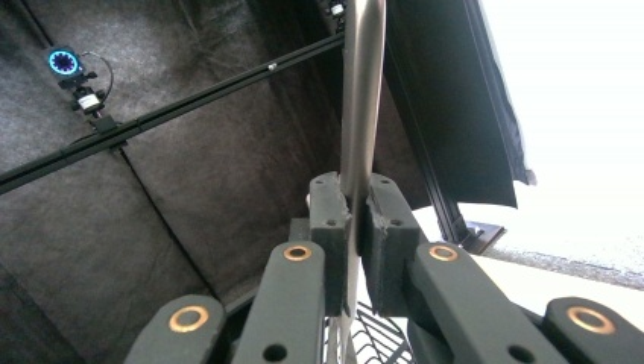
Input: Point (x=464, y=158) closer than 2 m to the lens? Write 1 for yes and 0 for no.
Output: 1
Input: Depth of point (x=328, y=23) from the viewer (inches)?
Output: 50.4 in
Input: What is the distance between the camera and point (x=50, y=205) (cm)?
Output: 86.9 cm
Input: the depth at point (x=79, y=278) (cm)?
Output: 89.5 cm
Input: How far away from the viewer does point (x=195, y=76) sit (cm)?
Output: 103.7 cm
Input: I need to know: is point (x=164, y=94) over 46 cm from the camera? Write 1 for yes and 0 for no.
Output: 1
